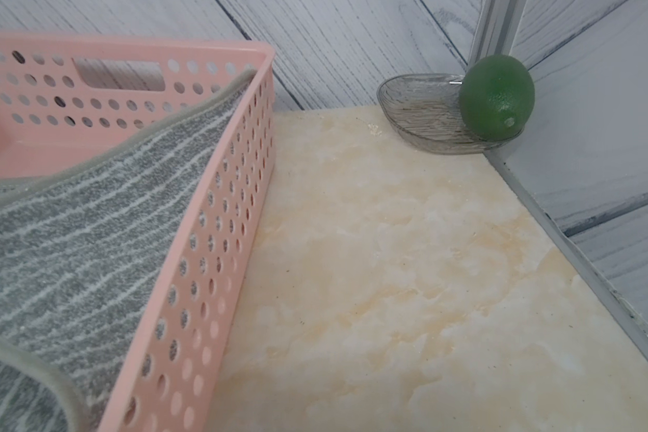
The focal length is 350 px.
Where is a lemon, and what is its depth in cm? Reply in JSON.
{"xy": [499, 89], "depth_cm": 30.9}
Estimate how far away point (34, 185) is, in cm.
18.7
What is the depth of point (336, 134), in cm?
33.4
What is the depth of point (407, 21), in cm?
35.9
